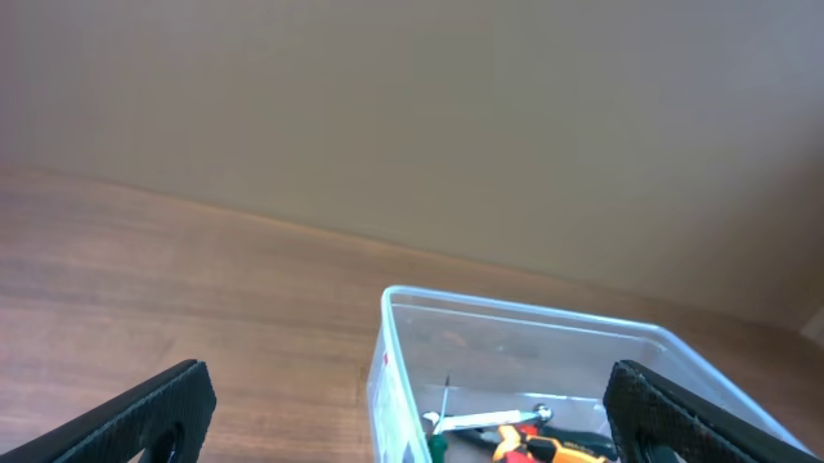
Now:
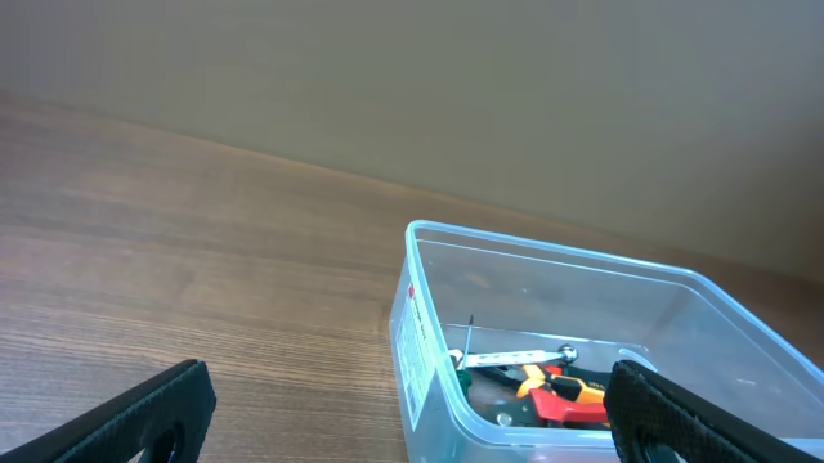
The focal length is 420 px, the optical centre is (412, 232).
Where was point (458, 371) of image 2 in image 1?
[434, 435]
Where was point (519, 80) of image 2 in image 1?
[491, 144]
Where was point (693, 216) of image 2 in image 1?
[663, 267]
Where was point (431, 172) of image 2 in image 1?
[411, 230]
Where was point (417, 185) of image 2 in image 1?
[397, 243]
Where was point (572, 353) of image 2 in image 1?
[547, 412]
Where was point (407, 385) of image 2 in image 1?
[383, 452]
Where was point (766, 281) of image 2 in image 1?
[738, 329]
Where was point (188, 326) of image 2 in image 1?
hidden
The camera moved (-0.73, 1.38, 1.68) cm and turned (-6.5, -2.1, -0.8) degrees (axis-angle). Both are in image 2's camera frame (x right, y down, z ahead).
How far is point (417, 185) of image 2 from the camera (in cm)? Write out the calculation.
Match in image 1: (397, 243)
Lens distortion: small
Without the rotation = (397, 243) rotated by (6.5, 2.1, 0.8) degrees = (413, 195)
Disparity in y = 195 - 185 = 10 px
Pixels from centre = 195 - 232 = -37 px
Depth = (focal length * move down - pixels from centre * move ahead) / disparity = (420 * 1.38 - (-37) * 1.68) / 10 = (579.6 - (-62.16)) / 10 = 641.76 / 10 = 64.2 cm
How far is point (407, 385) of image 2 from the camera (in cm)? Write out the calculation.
Match in image 1: (383, 452)
Lens distortion: small
Without the rotation = (383, 452) rotated by (6.5, 2.1, 0.8) degrees = (397, 394)
Disparity in x = 397 - 407 = -10 px
Pixels from centre = 397 - 412 = -15 px
Depth = (focal length * move right - pixels from centre * move ahead) / disparity = (420 * (-0.73) - (-15) * 1.68) / (-10) = (-306.6 - (-25.2)) / (-10) = -281.4 / (-10) = 28.1 cm
